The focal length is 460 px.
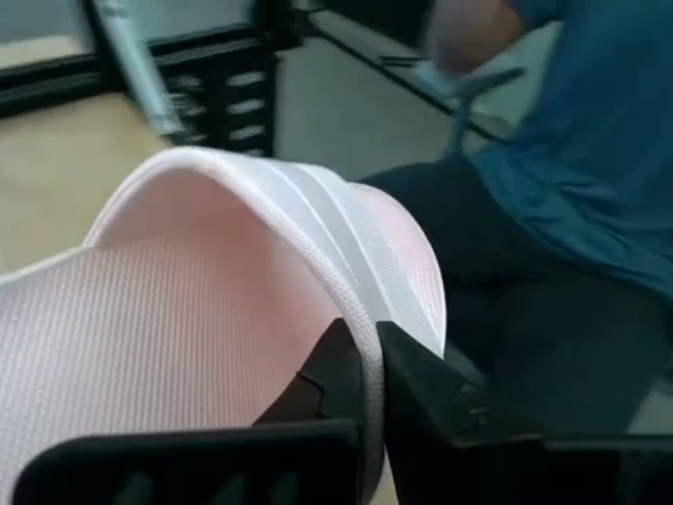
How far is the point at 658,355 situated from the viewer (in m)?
0.608

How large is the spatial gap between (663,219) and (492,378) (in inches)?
12.30

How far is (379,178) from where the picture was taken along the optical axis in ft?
2.563

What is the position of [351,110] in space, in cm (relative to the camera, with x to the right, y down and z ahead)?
(6.5, -64.5, 206.6)

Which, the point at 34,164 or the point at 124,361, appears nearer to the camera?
the point at 124,361

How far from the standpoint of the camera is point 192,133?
2.104ft

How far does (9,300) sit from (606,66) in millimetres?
658

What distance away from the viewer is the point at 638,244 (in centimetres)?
62.7

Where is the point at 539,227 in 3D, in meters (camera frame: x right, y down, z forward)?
(0.282, -0.034, 0.636)

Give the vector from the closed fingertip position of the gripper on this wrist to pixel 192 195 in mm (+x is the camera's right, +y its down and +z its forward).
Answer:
(-52, -38, 30)

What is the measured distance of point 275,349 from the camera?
0.150 meters

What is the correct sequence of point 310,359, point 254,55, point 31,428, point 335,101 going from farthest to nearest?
point 335,101, point 254,55, point 31,428, point 310,359

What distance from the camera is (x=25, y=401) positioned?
0.387 feet

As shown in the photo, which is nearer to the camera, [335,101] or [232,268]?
[232,268]

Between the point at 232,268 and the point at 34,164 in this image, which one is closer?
the point at 232,268

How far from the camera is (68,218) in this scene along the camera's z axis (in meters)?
0.388

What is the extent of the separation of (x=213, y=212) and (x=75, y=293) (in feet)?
0.156

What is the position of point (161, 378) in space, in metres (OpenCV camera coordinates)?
(-0.054, 0.039, 0.138)

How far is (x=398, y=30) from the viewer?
2.508 metres

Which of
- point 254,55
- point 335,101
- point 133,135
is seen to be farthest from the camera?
point 335,101

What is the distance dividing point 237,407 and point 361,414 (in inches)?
3.47

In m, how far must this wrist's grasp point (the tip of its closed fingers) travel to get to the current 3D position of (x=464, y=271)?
0.588

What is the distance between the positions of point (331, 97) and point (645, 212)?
1702 mm

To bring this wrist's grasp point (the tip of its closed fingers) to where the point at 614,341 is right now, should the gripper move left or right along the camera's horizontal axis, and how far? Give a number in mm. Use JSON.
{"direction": "right", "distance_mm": 346}

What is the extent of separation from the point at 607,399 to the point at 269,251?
55.4 centimetres

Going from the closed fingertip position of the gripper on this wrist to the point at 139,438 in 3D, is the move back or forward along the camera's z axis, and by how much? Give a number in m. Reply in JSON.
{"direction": "back", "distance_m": 0.074}

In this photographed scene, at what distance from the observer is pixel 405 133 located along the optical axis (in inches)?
77.94
